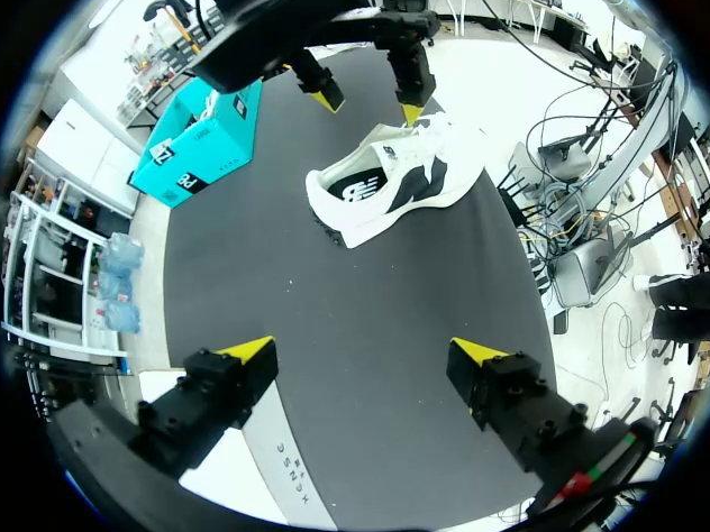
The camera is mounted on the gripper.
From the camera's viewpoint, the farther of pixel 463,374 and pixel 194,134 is pixel 194,134.
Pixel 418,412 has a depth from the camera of 0.267 m.
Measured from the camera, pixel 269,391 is 0.292 m away.
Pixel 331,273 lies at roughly 0.340 m from the camera.
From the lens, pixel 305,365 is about 0.316 m away.
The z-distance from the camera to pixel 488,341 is 0.270 m.
